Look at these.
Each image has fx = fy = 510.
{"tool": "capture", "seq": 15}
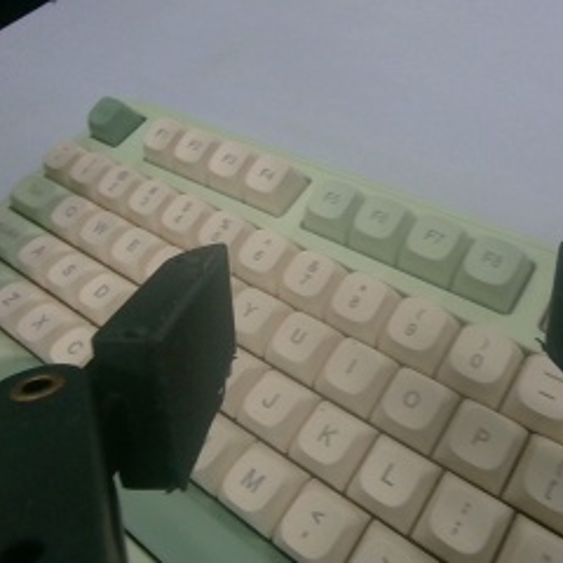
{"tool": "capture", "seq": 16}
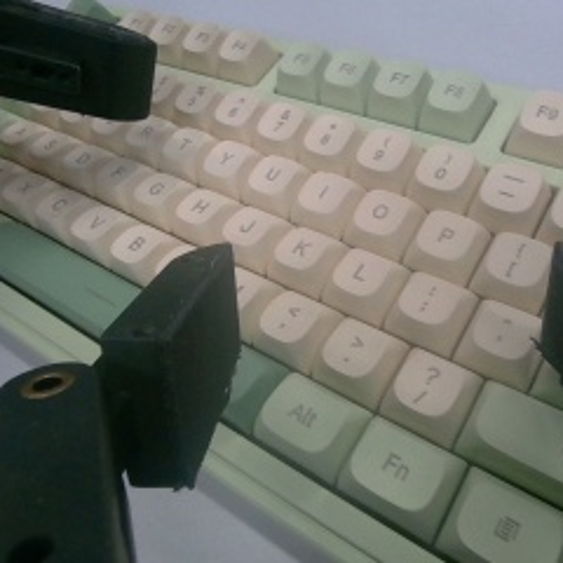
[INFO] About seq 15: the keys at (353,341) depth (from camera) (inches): 5.6
